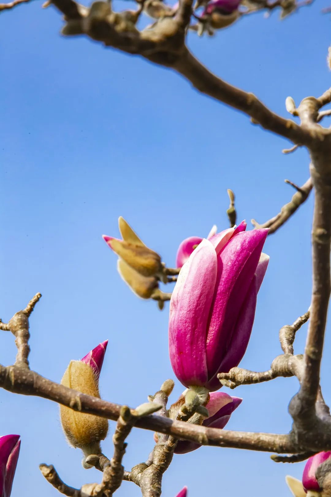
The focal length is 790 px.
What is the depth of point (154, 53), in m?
0.219
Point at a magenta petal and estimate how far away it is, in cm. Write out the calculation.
Position in the image: (231, 290)
Endpoints: (209, 375), (249, 231)
Size in the image = sqrt((249 - 209)^2 + (375 - 231)^2) = 149 px
True size: about 6.7 cm
Depth = focal length * true size / size in the image = 790 * 6.7 / 149 = 35.5 cm
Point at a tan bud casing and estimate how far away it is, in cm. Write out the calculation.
Position in the image: (78, 420)
Endpoints: (78, 360), (85, 445)
Size in the image = sqrt((85 - 78)^2 + (445 - 360)^2) = 85 px
True size: about 4.2 cm
Depth = focal length * true size / size in the image = 790 * 4.2 / 85 = 39.0 cm
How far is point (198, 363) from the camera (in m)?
0.352
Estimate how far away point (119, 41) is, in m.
0.214
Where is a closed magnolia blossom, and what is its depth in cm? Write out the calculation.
Position in the image: (216, 306)
Endpoints: (189, 386), (243, 222)
Size in the image = sqrt((243 - 189)^2 + (386 - 222)^2) = 173 px
True size: about 7.7 cm
Depth = focal length * true size / size in the image = 790 * 7.7 / 173 = 35.2 cm
